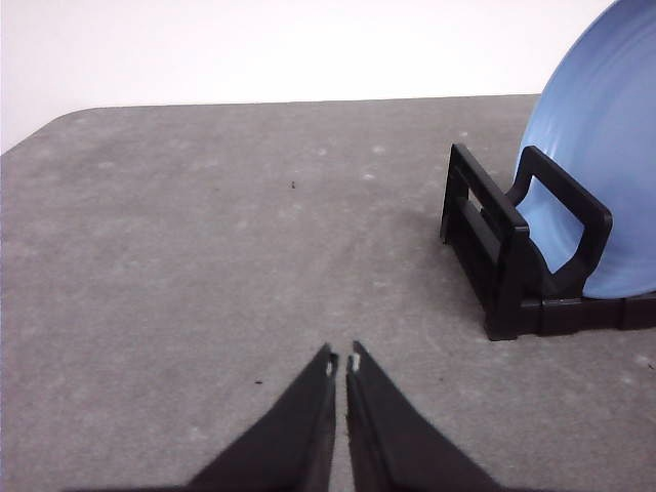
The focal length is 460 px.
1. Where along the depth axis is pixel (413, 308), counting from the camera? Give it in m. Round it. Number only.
0.31
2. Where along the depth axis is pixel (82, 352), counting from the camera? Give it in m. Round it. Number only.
0.28
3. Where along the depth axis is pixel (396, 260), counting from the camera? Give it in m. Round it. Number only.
0.35
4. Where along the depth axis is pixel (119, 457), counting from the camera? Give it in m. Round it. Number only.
0.22
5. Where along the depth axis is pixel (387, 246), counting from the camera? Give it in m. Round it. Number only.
0.37
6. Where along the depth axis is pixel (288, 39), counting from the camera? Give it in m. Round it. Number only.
0.66
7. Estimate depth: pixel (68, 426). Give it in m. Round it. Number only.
0.24
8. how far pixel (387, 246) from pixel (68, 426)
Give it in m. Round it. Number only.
0.24
